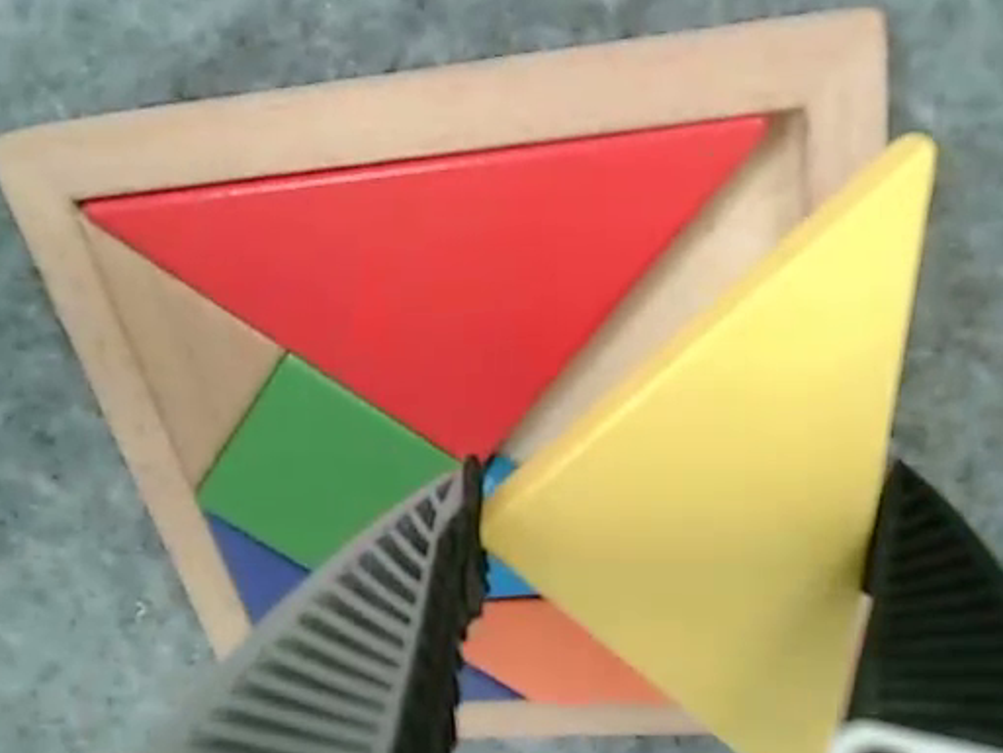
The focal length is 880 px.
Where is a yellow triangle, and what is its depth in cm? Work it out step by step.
Pixel: (695, 521)
Opposite edges: (576, 423), (882, 475)
Apparent span = √((882 − 576)² + (475 − 423)²) = 310 px
True span ≈ 3.7 cm
Distance from the camera = focal length × true span ÷ apparent span = 880 × 3.7 ÷ 310 = 10.5 cm
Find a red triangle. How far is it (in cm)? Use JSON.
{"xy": [438, 282], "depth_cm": 12.6}
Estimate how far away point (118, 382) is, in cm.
14.0
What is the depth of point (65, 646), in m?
0.183
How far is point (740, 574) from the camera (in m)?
0.112
